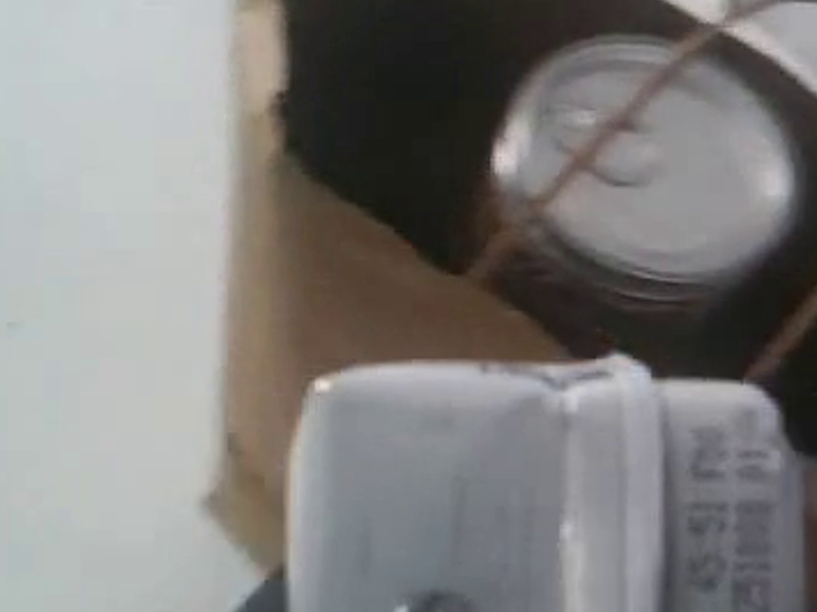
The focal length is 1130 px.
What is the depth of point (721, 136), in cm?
29.3
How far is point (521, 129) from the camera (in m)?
0.285
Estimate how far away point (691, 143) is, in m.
0.291
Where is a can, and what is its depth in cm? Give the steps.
Pixel: (684, 203)
Opposite edges: (522, 86), (727, 291)
Size in the image = √((727 - 522)² + (291 - 86)²) = 290 px
Physical size ≈ 7.6 cm
Depth = focal length · physical size / size in the image = 1130 · 7.6 / 290 = 29.6 cm
